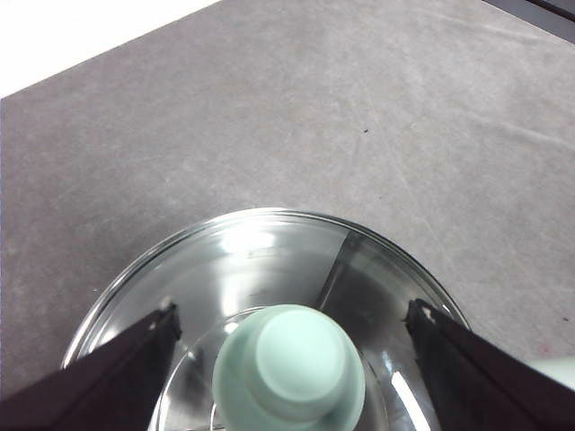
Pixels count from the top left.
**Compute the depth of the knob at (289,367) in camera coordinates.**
In this image, the depth of the knob at (289,367) is roughly 11.5 cm.

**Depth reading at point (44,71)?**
The range from the camera to point (44,71) is 43.2 cm.

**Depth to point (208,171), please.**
Point (208,171) is at a depth of 38.7 cm.

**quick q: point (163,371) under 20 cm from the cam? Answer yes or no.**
Yes

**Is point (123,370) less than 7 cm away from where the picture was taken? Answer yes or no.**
No

